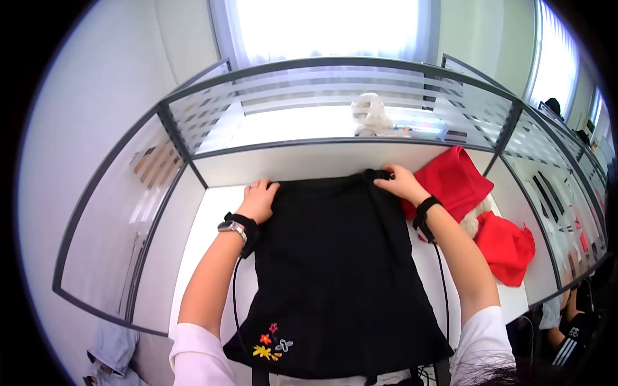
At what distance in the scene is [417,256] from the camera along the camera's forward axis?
0.400 metres

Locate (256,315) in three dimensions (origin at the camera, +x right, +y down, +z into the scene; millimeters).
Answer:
(-132, 226, 350)

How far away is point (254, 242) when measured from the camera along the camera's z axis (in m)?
0.402

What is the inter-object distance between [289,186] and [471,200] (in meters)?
0.478

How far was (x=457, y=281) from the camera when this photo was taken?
275 millimetres

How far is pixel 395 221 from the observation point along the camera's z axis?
0.444 meters

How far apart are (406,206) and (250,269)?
1.347ft

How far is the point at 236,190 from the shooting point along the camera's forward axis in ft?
2.012

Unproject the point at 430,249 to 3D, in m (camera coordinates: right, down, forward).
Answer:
(0.241, 0.095, 0.379)

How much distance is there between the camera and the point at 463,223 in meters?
0.381

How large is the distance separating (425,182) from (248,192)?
1.580ft

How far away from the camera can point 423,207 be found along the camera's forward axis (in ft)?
1.190

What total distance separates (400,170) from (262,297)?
0.423 meters

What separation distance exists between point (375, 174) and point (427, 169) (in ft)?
0.536

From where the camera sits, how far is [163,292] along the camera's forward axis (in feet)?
1.174

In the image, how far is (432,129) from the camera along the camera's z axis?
60.1cm

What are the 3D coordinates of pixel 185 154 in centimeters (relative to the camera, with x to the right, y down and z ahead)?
(-40.0, -15.5, 47.5)
